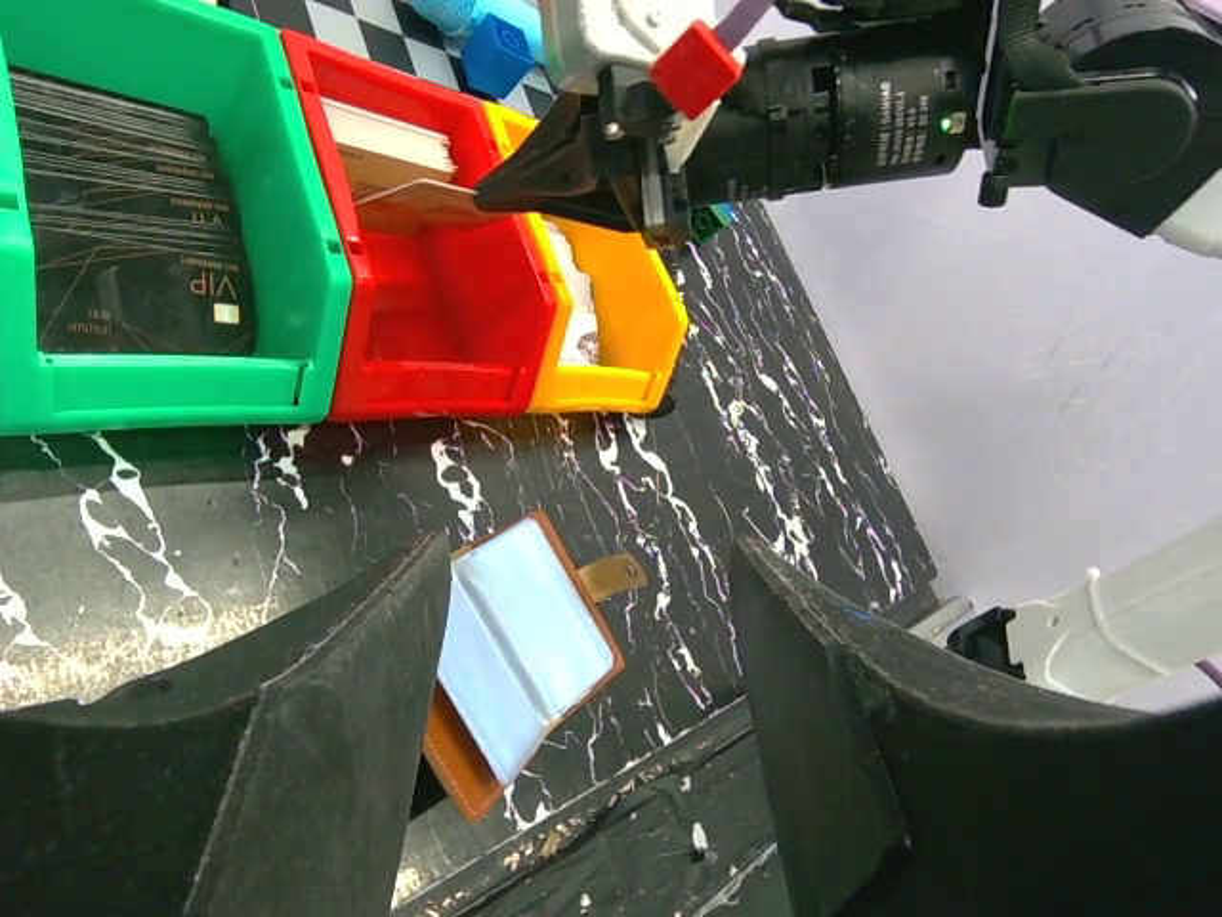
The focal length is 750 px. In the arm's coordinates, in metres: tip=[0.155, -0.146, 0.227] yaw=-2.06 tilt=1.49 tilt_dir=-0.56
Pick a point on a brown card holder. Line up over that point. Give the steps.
Brown card holder: at (455, 759)
Going straight down, the gripper lands at: (212, 743)
Gap right in the image: about 0.087 m
Gap up in the image: about 0.002 m
Image right, in the arm's axes = (cos(yaw), sin(yaw)) = (cos(-2.06), sin(-2.06)) = (-0.470, -0.883)
Image up, in the arm's axes = (-sin(yaw), cos(yaw)) = (0.883, -0.470)
Move = gap right * image right + gap up * image up = 0.087 * (-0.470, -0.883) + 0.002 * (0.883, -0.470) = (-0.039, -0.078) m
New position = tip + move = (0.155, -0.146) + (-0.039, -0.078) = (0.116, -0.224) m
Distance to move = sqrt((-0.039)^2 + (-0.078)^2) = 0.087 m
Lined up before the move (within 0.02 m)? 0.087 >= 0.02, so no
